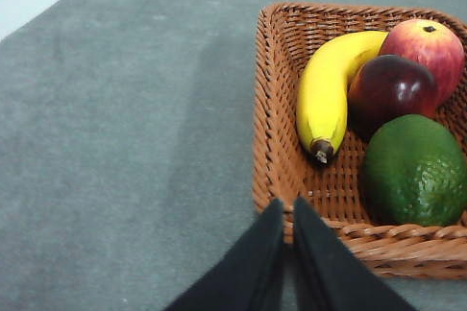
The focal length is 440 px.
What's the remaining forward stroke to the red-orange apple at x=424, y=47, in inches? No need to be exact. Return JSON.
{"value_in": 9}
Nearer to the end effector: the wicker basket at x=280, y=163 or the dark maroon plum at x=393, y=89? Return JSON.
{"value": "wicker basket"}
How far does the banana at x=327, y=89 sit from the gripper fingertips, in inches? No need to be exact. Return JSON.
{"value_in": 8}
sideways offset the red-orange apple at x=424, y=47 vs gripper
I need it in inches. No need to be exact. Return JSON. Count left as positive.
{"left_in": -4}
